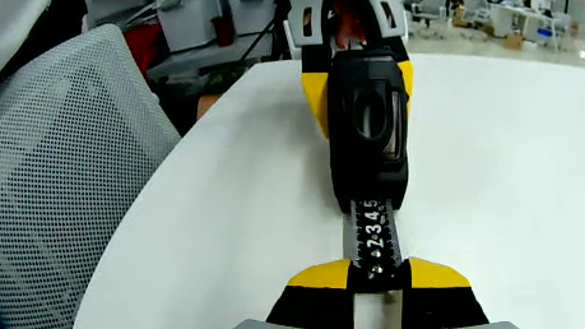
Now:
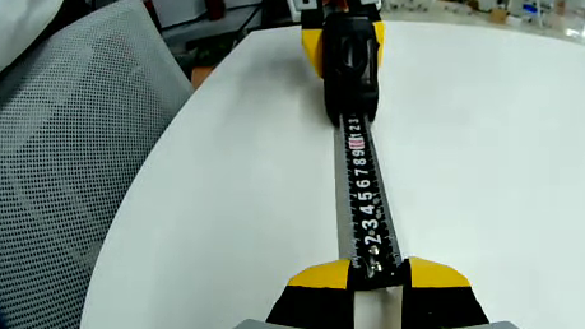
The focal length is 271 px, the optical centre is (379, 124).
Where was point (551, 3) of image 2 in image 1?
[565, 25]
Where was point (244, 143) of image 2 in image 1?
[228, 224]
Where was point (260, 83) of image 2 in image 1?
[256, 133]
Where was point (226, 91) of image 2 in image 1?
[215, 141]
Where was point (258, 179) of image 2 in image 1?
[243, 284]
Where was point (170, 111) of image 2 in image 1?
[152, 161]
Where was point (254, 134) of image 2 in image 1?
[241, 211]
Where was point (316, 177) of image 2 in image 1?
hidden
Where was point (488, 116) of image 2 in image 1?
[542, 183]
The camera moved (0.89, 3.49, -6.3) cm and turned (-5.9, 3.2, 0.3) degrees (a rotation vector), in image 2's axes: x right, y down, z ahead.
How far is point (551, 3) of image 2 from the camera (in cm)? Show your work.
Match in image 1: (565, 25)
Lens distortion: too large to triangulate
Depth by eye: about 416.6 cm
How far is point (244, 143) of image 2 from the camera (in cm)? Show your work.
Match in image 1: (228, 224)
Lens distortion: too large to triangulate
Depth by eye: about 21.3 cm
